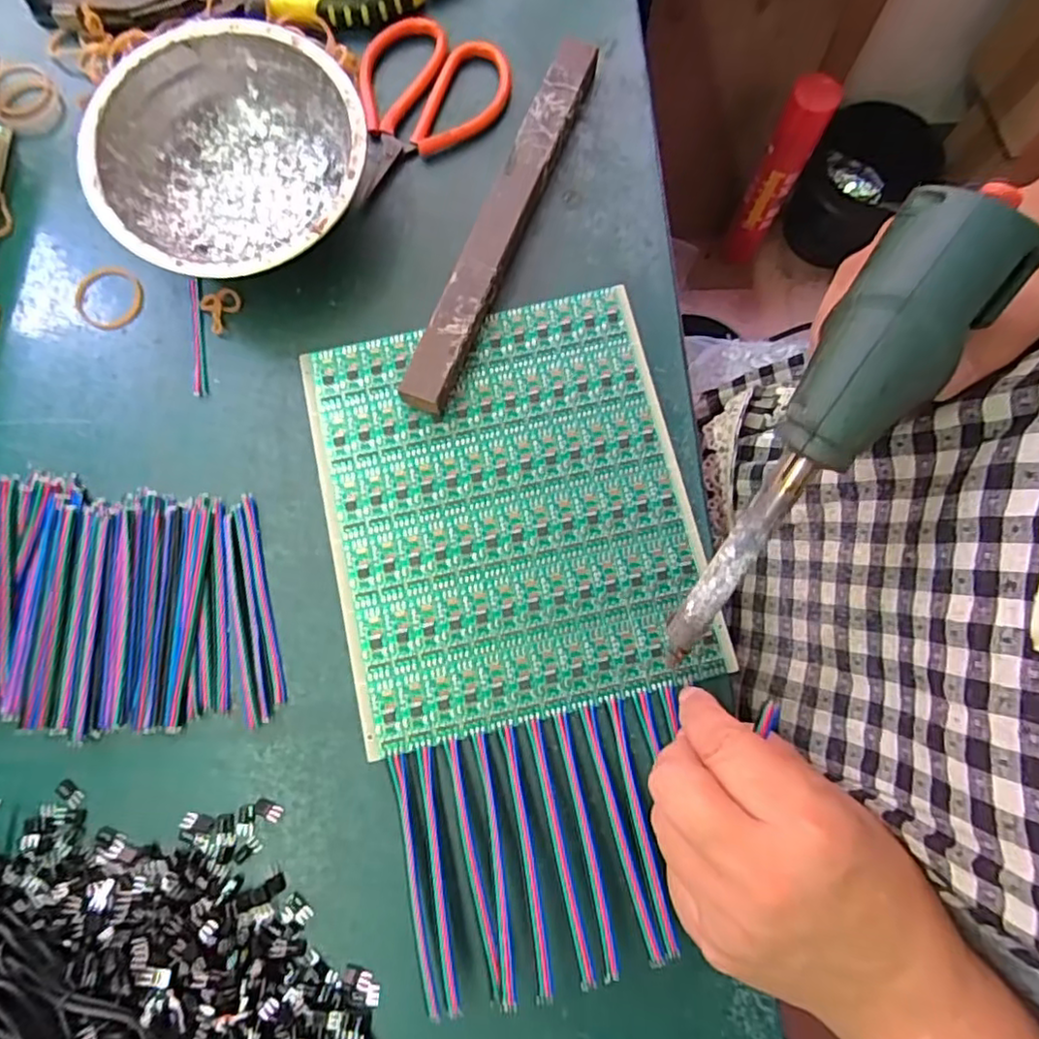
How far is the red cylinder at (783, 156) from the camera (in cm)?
97.1
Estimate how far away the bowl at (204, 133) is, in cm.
31.5
